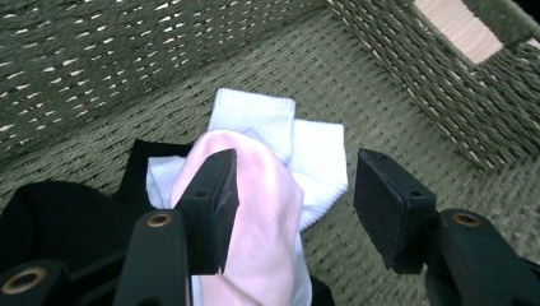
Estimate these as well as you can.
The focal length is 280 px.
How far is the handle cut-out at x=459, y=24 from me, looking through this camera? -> 35.5 centimeters
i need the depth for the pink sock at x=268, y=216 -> 15.8 centimeters
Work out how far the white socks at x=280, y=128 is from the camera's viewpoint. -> 22.6 centimeters
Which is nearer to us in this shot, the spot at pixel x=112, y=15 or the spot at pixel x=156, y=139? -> the spot at pixel x=112, y=15
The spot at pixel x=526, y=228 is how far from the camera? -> 15.5 centimeters
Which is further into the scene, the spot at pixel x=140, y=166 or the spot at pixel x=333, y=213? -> the spot at pixel x=333, y=213
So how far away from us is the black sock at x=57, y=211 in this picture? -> 17.5 centimeters
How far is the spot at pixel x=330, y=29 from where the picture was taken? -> 30.4 centimeters
